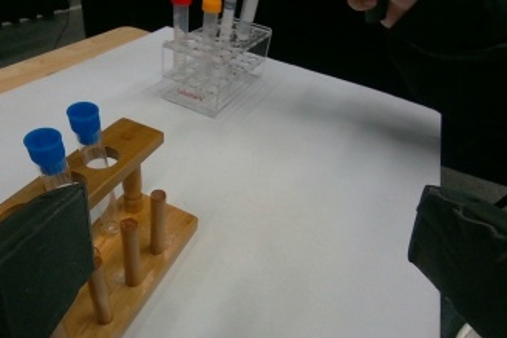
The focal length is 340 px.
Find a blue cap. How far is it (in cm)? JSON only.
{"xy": [84, 110], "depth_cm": 17.7}
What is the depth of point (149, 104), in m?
0.425
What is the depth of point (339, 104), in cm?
48.6
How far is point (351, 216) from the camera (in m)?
0.317
